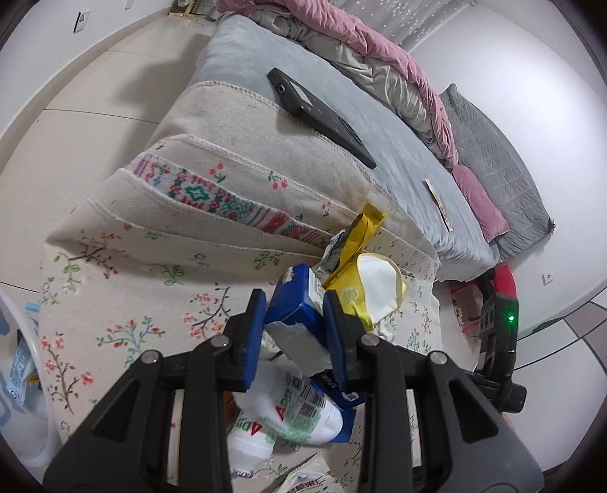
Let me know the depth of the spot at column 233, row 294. About 21 centimetres.
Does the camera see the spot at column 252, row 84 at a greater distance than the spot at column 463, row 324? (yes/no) No
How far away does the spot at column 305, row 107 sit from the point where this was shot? Around 16 centimetres.
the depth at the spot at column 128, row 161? I'd say 50 centimetres.
